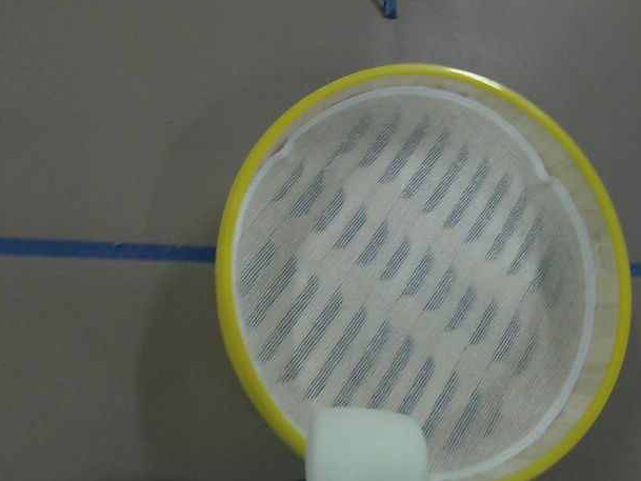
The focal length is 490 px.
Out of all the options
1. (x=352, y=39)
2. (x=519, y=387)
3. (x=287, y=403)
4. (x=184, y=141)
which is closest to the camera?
(x=287, y=403)

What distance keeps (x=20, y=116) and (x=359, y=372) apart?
0.812ft

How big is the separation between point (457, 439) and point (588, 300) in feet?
0.358

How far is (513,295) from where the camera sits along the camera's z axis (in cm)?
28.7

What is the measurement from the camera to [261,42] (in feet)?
1.079

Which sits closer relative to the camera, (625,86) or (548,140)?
(548,140)

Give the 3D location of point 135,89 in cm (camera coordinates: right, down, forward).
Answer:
(-11.6, -9.4, 30.7)

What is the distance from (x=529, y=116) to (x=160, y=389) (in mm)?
258

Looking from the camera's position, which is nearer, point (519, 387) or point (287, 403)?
point (287, 403)

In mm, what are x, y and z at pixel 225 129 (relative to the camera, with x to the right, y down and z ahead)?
(-60, -70, 309)

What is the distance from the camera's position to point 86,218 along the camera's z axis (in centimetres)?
28.4

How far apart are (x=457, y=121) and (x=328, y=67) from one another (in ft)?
0.319

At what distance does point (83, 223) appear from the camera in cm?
28.2

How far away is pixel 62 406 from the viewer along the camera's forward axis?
0.258 meters

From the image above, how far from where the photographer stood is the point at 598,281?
27.6cm

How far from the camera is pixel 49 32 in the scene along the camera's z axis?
12.04 inches

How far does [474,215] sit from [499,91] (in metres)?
0.072

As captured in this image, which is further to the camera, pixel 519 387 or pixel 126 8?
pixel 126 8

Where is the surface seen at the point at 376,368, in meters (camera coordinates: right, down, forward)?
(0.030, 0.070, 0.265)

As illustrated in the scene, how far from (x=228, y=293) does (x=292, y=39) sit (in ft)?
0.636

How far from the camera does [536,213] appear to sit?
29.8 cm

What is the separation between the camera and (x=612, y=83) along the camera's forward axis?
1.233 feet

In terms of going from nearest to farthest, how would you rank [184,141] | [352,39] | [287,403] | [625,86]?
1. [287,403]
2. [184,141]
3. [352,39]
4. [625,86]
